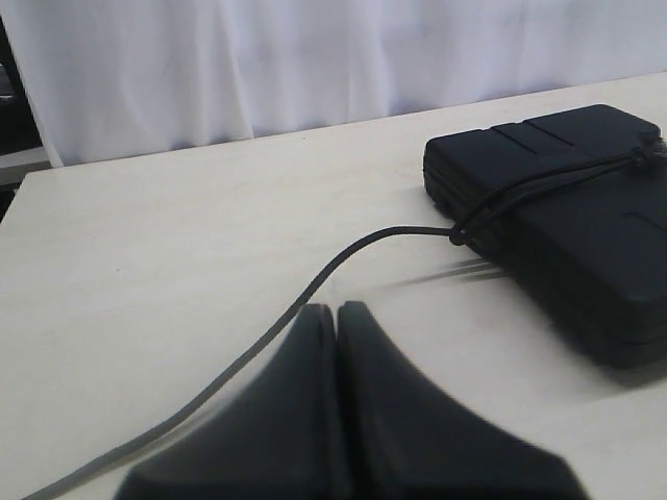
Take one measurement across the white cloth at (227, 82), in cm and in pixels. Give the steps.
True size: about 73.8 cm
Edges: (24, 82), (585, 82)
Size in pixels = 585 - 24 = 561 px
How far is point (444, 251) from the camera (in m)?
0.450
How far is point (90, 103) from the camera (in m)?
0.610
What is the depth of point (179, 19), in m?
0.577
